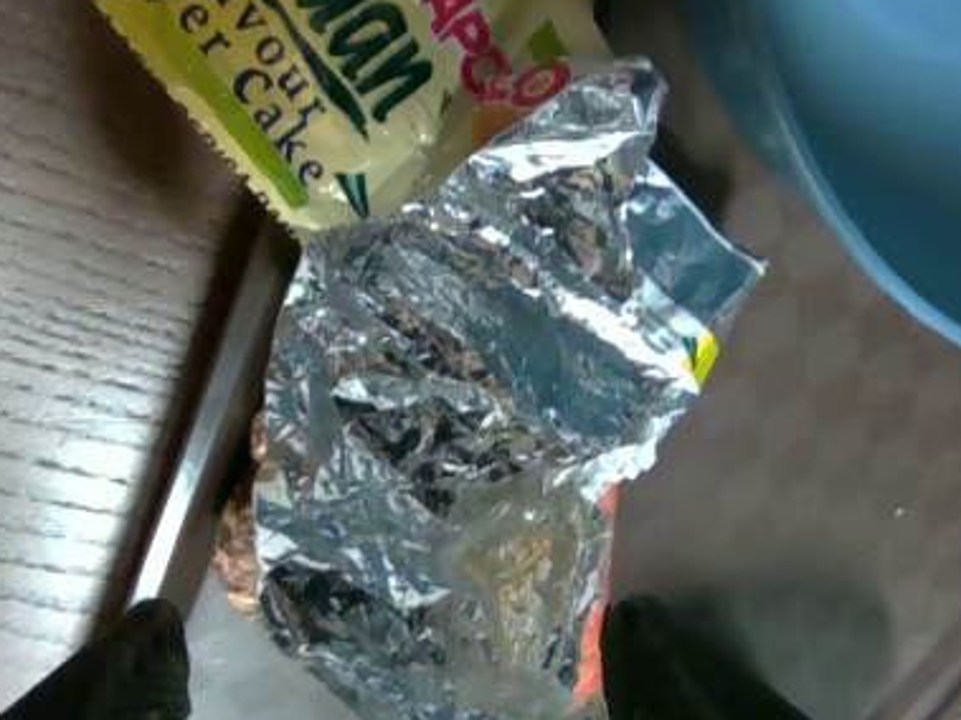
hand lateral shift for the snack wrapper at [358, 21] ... 0.004 m left
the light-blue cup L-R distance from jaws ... 0.099 m right
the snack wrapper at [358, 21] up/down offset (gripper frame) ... 0.064 m up
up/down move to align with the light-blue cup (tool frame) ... 0.059 m up
